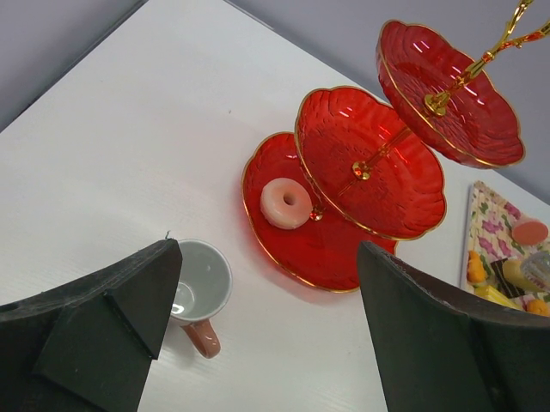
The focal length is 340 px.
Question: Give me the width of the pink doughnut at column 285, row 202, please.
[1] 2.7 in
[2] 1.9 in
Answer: [1]

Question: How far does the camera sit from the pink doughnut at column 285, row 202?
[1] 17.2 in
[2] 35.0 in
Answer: [1]

